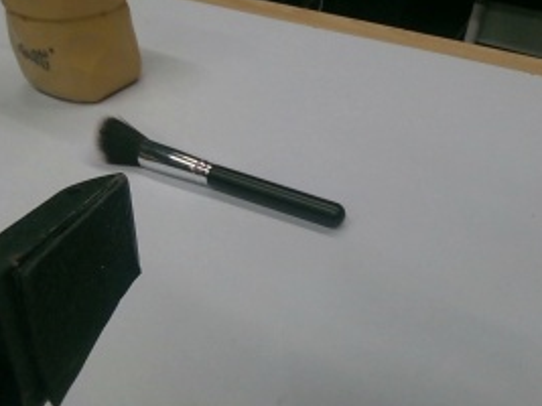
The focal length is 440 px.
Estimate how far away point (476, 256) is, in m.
0.206
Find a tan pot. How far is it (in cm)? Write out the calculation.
Position in the image: (72, 29)
Opposite edges: (10, 42), (126, 3)
Size in the image = sqrt((126 - 10)**2 + (42 - 3)**2) = 122 px
True size ~ 8.0 cm
Distance = focal length * true size / size in the image = 440 * 8.0 / 122 = 28.9 cm
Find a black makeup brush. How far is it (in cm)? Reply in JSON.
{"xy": [218, 179], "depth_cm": 22.7}
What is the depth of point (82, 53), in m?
0.282
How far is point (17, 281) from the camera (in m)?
0.057
